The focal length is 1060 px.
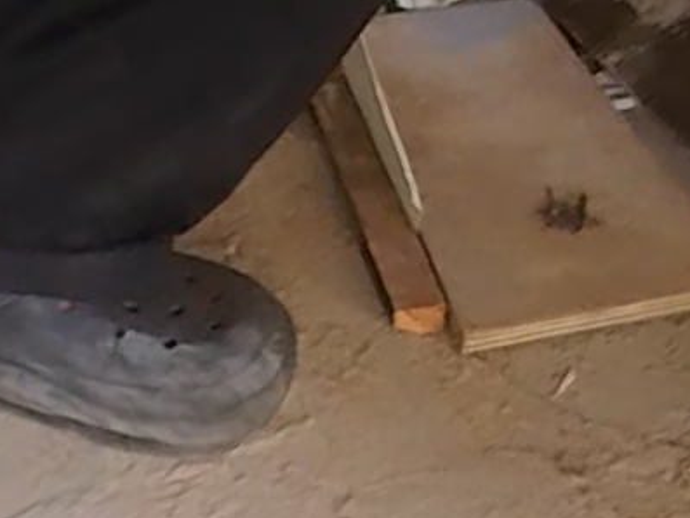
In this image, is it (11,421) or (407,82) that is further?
(407,82)

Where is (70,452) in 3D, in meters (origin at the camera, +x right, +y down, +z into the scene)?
(-0.139, 0.099, 0.552)

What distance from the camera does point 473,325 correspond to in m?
0.595

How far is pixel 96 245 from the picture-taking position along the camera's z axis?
0.528 m

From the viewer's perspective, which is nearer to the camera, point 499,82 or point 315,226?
point 315,226

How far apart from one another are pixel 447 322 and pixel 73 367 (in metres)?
0.204

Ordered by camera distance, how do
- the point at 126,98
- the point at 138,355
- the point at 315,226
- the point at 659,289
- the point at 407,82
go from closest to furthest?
the point at 126,98, the point at 138,355, the point at 659,289, the point at 315,226, the point at 407,82

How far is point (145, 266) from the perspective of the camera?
0.544 meters

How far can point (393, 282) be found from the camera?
0.613 meters

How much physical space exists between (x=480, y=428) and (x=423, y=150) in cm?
21.5

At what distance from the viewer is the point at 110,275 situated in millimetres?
536

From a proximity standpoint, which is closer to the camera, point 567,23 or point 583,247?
point 583,247

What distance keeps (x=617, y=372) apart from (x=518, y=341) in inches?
2.31

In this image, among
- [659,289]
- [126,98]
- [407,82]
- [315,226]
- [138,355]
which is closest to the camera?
[126,98]

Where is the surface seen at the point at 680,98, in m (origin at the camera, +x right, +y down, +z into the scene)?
(0.233, -0.112, 0.721)

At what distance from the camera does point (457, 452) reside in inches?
21.56

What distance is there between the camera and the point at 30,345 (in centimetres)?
52.2

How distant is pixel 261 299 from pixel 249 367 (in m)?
0.046

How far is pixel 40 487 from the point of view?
0.540 meters

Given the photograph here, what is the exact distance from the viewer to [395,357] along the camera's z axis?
0.595 metres

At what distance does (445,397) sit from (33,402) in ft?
0.692

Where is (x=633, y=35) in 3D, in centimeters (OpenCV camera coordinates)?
(21.1, -16.3, 76.1)

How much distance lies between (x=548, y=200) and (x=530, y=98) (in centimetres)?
11.7
